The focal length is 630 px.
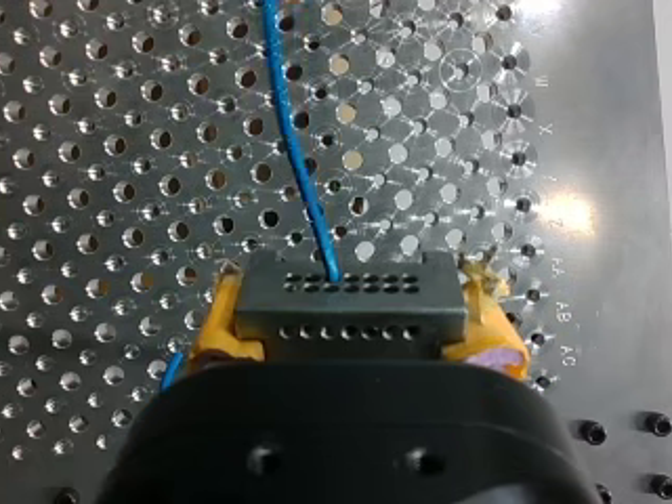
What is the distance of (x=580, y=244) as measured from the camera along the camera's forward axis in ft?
0.958

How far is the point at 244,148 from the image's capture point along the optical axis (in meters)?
0.290

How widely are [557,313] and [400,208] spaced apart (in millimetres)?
89

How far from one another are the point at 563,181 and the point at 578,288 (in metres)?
0.050

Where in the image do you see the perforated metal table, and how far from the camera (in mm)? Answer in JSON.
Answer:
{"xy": [64, 158], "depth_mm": 294}

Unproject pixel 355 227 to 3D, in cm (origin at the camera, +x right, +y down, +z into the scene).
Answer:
(0.9, -1.1, 29.3)

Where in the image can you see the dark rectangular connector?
(351,295)

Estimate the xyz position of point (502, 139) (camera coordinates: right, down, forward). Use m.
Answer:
(0.076, -0.051, 0.289)

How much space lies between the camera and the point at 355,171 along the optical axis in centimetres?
29.1

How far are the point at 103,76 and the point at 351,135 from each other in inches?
4.49

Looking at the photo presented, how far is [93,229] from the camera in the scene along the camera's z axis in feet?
0.969

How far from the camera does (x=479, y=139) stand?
289 mm

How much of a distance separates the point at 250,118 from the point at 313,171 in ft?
0.120

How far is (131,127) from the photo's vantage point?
0.291 metres

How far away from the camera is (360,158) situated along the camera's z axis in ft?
0.951

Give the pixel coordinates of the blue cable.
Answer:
(295,158)

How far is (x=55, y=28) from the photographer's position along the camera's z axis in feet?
0.954
